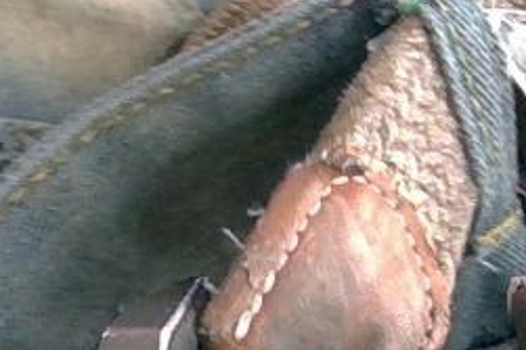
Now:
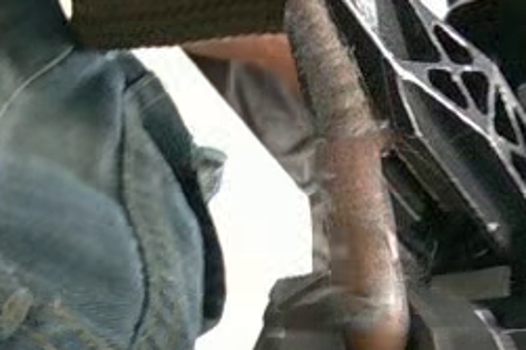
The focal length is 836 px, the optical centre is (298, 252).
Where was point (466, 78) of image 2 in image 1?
moved
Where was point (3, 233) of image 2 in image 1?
hidden
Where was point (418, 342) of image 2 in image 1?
on the gripper
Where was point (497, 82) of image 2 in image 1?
moved
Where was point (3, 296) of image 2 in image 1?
out of view
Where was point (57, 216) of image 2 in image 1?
hidden
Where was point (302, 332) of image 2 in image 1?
on the gripper
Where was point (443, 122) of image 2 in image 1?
moved
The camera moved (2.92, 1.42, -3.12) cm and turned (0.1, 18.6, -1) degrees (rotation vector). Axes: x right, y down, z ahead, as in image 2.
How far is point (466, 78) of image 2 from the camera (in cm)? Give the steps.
Match in image 1: it moved, so can't triangulate
Depth by eye ≈ 13.8 cm
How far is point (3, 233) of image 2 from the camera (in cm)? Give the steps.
Match in image 1: hidden, so can't triangulate
Depth by eye ≈ 20.3 cm
